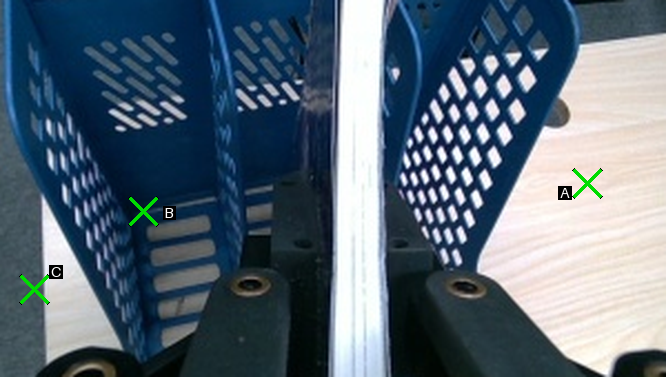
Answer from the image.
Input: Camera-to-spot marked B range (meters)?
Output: The camera is 0.43 m from the spot marked B.
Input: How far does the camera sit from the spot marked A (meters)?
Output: Its depth is about 0.54 m.
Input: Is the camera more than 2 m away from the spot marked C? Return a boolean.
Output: false
